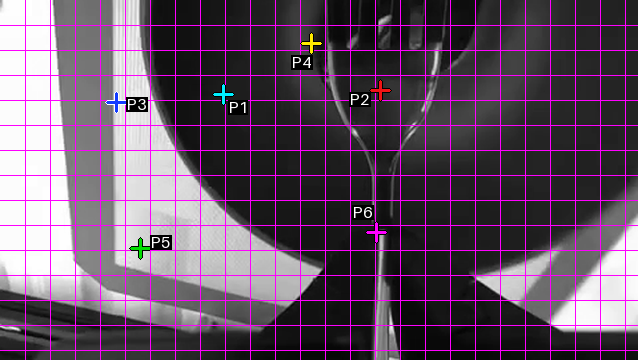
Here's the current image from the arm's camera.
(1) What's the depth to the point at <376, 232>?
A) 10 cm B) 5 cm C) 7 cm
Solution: A) 10 cm
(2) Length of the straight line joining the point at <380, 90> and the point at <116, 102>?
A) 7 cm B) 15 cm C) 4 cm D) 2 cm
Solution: B) 15 cm
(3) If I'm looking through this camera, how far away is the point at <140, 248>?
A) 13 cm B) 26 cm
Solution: B) 26 cm
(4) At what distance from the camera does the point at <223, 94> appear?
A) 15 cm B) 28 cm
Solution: A) 15 cm
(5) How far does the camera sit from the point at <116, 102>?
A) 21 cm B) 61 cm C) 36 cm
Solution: A) 21 cm
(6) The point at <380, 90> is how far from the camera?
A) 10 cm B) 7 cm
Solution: A) 10 cm
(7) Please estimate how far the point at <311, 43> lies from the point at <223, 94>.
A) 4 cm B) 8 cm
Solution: A) 4 cm
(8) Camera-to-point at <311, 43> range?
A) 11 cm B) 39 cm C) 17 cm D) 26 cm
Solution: C) 17 cm
